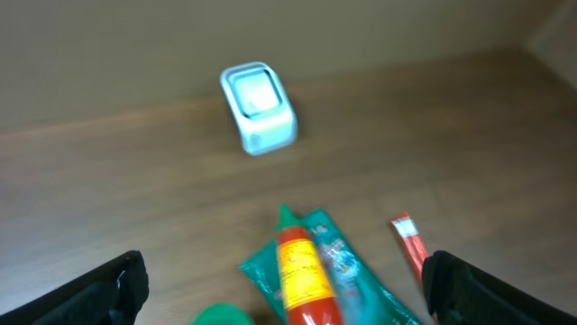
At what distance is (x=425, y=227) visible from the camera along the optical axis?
0.45 m

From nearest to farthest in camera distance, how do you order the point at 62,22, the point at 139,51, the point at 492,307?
1. the point at 492,307
2. the point at 62,22
3. the point at 139,51

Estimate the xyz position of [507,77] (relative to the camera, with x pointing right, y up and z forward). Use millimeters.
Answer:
(503, 198, 668)

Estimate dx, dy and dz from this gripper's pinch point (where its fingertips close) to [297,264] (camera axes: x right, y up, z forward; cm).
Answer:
(1.1, -8.5, 24.9)

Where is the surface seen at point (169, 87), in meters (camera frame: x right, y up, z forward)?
(-0.213, 0.136, 0.521)

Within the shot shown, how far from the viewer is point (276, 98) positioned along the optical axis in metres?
0.48

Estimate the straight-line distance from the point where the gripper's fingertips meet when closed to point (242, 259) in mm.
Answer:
328

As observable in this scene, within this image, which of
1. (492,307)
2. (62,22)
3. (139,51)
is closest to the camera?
(492,307)

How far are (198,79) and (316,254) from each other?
367 mm

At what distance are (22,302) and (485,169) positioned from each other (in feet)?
2.34

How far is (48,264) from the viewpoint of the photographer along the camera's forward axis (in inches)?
15.01

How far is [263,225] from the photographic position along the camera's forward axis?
43.1cm

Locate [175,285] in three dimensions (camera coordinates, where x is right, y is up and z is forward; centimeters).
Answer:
(-14.8, -15.9, 37.7)

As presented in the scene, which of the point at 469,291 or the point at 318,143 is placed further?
the point at 318,143

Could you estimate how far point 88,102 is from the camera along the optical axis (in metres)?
0.49

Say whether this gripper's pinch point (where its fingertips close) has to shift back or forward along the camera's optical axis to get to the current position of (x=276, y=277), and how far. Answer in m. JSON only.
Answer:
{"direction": "forward", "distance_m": 0.279}

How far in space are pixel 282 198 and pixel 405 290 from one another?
0.702 feet

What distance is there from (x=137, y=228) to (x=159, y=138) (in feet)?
0.54

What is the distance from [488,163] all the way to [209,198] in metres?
0.49

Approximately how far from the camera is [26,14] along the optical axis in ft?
1.20

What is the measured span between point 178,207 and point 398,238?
33.0cm

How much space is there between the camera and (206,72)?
51.9cm

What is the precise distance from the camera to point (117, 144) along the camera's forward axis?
1.613ft

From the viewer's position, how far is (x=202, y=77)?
523 millimetres

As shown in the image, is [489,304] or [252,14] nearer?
[489,304]

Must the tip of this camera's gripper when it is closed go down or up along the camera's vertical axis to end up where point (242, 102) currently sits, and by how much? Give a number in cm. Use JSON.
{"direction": "up", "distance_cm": 12.9}
